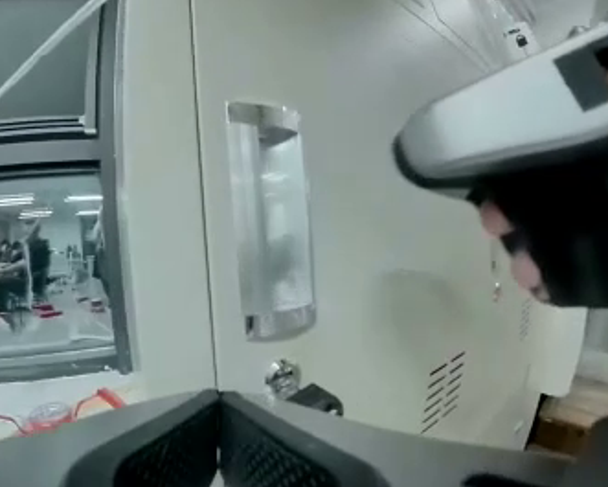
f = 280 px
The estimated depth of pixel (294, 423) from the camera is 8 centimeters.
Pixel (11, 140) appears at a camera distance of 45 centimeters.
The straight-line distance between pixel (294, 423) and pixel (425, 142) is 10 centimeters.
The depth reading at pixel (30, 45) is 52 centimeters.
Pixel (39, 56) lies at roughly 31 centimeters from the camera.
